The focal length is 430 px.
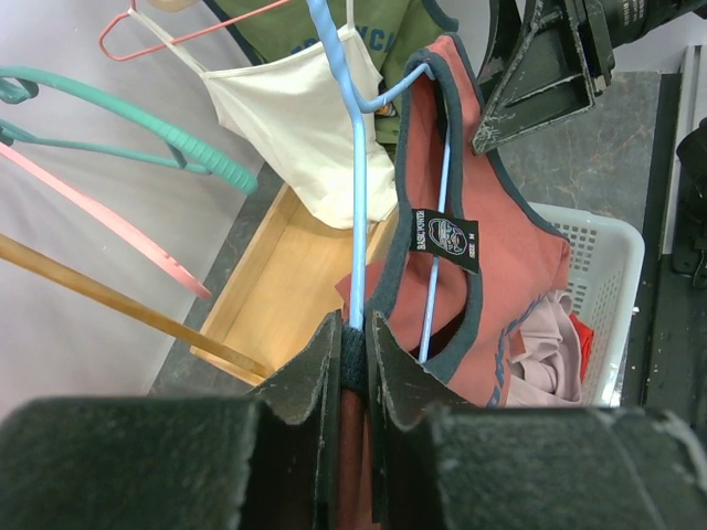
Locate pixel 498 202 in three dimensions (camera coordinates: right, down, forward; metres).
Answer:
(0.107, -0.049, 0.332)

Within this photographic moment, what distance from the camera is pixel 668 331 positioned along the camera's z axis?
0.521m

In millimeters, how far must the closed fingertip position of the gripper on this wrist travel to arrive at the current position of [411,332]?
73

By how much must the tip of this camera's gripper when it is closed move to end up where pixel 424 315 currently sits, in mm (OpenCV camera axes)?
(35, 7, 75)

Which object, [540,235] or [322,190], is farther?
[322,190]

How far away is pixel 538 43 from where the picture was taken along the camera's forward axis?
0.911 ft

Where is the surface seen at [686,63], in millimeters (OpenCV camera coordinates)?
(518, -321, 679)

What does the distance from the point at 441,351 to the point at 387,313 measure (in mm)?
69

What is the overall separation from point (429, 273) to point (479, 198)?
10.9cm

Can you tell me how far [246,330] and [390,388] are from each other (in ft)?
2.259

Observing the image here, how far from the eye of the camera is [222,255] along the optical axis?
0.847m

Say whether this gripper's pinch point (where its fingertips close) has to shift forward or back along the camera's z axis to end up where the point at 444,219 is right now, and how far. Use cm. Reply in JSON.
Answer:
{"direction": "forward", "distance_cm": 9.9}

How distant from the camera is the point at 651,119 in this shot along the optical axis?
2.157ft

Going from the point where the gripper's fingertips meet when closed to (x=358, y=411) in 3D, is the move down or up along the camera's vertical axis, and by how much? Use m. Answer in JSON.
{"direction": "down", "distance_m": 0.022}

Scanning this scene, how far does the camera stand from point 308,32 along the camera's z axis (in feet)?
1.943

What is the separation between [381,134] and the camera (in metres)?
0.706

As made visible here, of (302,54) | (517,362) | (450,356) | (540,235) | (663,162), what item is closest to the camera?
(450,356)

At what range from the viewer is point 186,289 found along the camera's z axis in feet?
2.675

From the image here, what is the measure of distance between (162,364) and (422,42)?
0.686 meters

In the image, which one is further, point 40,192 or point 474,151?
point 40,192

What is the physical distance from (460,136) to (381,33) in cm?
36.2

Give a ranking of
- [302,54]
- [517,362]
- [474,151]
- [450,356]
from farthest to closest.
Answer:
1. [302,54]
2. [517,362]
3. [474,151]
4. [450,356]

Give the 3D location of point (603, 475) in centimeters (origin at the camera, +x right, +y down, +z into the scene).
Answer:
(1.8, 1.5, 3.1)

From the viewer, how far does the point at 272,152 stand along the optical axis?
66.0cm

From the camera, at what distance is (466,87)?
29.9 centimetres

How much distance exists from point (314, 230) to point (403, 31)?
13.88 inches

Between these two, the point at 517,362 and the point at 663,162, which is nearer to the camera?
the point at 517,362
